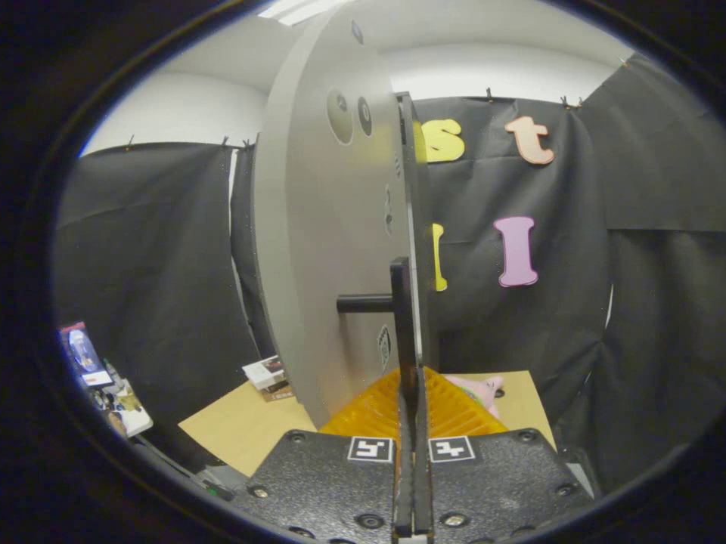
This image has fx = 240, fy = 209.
I'd like the distance from the camera to the surface at (430, 94).
819 mm
I'd like the distance from the camera to the surface at (243, 242).
1170 mm
I'd like the distance from the camera to the surface at (578, 291).
662 mm
I'd like the distance from the camera to the surface at (591, 223).
595 mm
